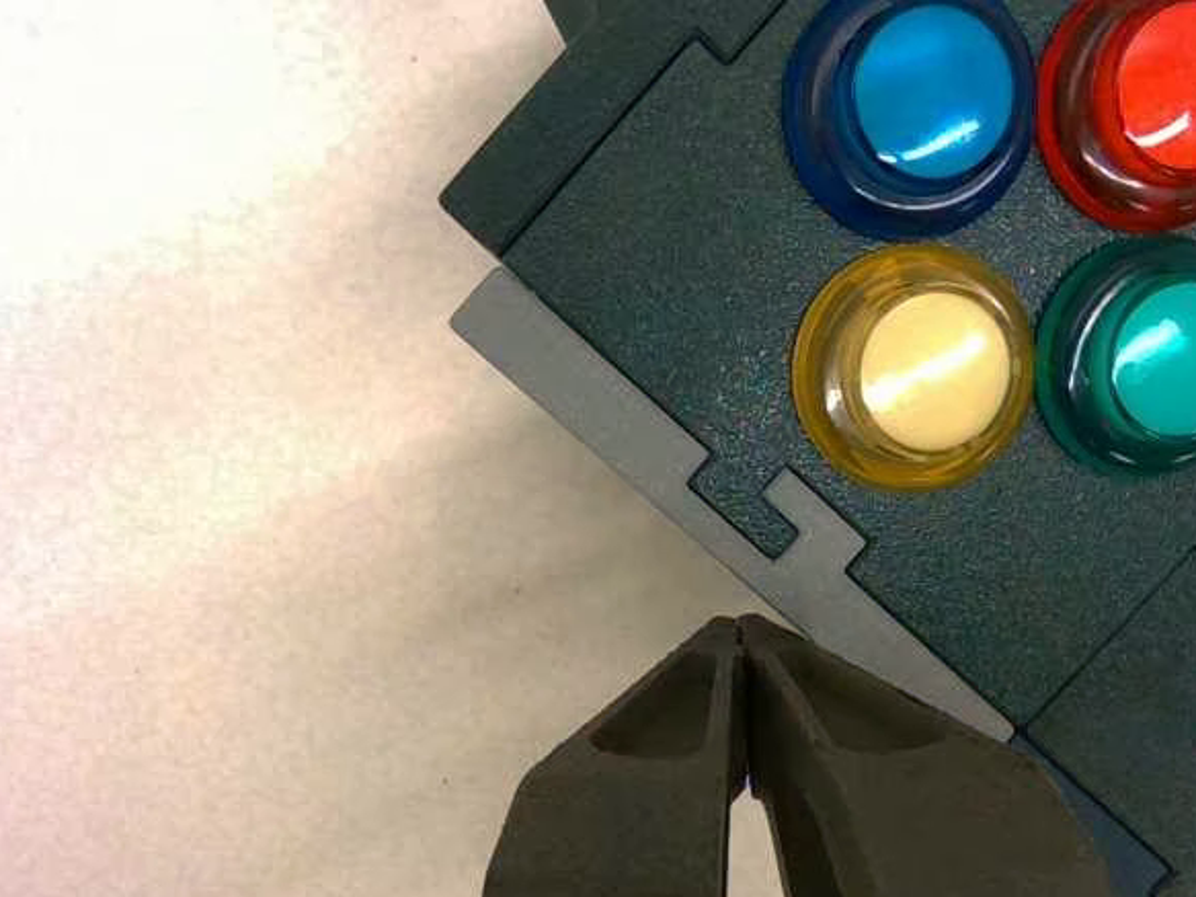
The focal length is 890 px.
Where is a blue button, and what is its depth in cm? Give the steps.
Pixel: (934, 76)
Edge pixels: (854, 92), (1012, 92)
Apparent span = 1012 - 854 = 158 px
Physical span ≈ 2.1 cm
Distance from the camera = focal length · physical span / apparent span = 890 · 2.1 / 158 = 11.8 cm
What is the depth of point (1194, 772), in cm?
14.1
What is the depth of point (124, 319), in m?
0.20
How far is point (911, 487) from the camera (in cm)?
12.6
